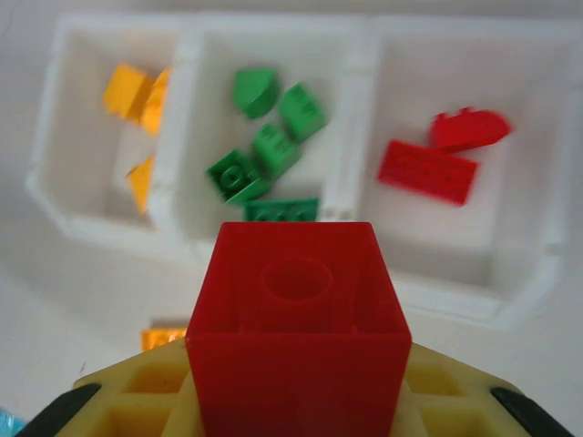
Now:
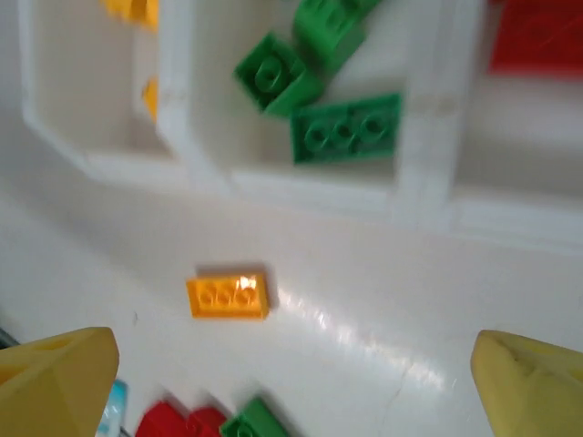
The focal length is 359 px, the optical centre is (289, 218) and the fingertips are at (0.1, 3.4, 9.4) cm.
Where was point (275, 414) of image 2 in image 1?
out of view
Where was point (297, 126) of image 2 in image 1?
[249, 212]
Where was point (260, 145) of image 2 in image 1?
[219, 223]
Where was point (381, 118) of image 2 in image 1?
[308, 213]
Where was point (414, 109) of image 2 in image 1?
[326, 210]
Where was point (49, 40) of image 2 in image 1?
[60, 129]
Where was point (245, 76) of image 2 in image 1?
[215, 176]
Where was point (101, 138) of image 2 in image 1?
[83, 205]
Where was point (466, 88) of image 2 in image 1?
[358, 200]
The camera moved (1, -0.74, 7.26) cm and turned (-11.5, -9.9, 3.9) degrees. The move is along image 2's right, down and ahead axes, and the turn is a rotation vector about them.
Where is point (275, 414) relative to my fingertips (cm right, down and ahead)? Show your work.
In image 1: out of view, so can't triangulate
Estimated depth ~ 27.4 cm
Right of the camera = (x - centre x) * depth / focal length = (275 - 289) * 27.4 / 359 = -1.1 cm
Down from the camera = (y - centre y) * depth / focal length = (414 - 218) * 27.4 / 359 = 15.0 cm
Offset = (right, down, depth) - fingertips = (-1.1, 15.0, 27.4) - (0.1, 3.4, 9.4) = (-1.2, 11.6, 18.0) cm
Between the fingers? no
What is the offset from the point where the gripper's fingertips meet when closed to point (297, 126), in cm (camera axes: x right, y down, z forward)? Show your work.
In image 1: (249, 212)
Lens distortion: small, but there's too little parallax to triangulate reliably
Estimated depth ~ 20.9 cm
Right of the camera = (x - centre x) * depth / focal length = (297 - 289) * 20.9 / 359 = 0.5 cm
Down from the camera = (y - centre y) * depth / focal length = (126 - 218) * 20.9 / 359 = -5.4 cm
Offset = (right, down, depth) - fingertips = (0.5, -5.4, 20.9) - (0.1, 3.4, 9.4) = (0.4, -8.8, 11.5) cm
Between the fingers? no
